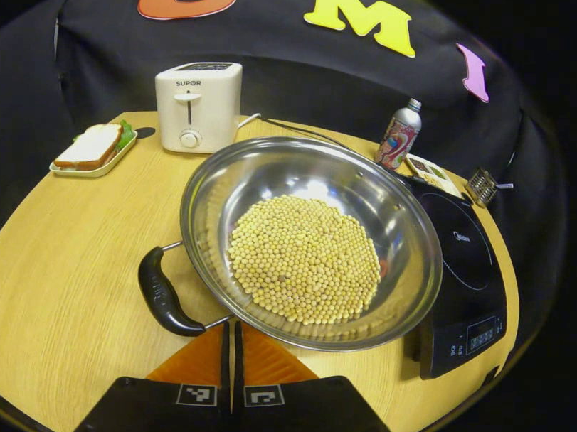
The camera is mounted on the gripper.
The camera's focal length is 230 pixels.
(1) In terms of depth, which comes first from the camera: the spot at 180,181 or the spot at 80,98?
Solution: The spot at 180,181.
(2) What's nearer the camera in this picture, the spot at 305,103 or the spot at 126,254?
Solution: The spot at 126,254.
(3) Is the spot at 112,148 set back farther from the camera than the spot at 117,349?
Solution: Yes.
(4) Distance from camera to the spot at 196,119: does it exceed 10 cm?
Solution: Yes.
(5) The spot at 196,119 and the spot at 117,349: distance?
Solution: 34.2 cm.
